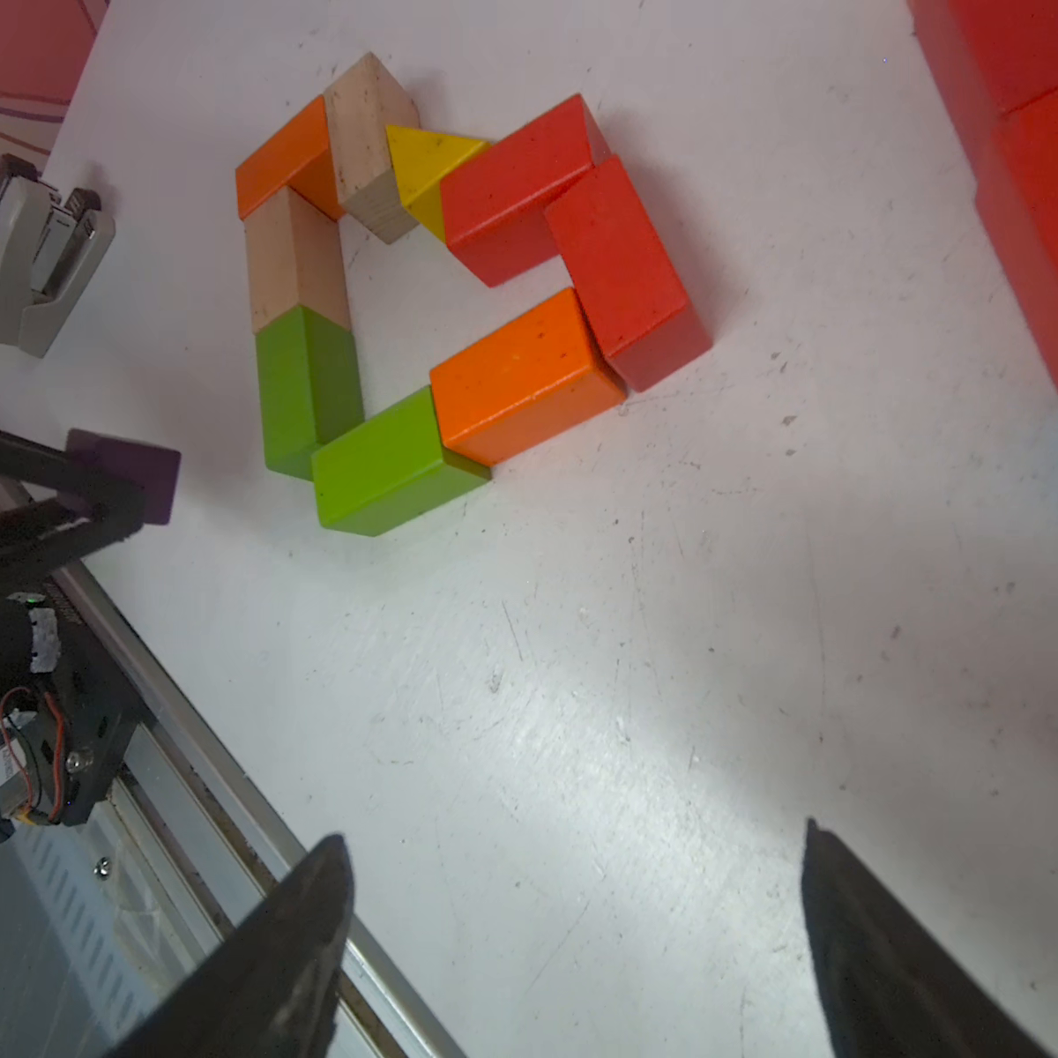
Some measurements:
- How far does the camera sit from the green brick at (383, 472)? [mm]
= 219
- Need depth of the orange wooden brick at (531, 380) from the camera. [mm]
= 195
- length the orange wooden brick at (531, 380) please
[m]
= 0.061
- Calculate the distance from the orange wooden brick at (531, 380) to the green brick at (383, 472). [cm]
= 6.6
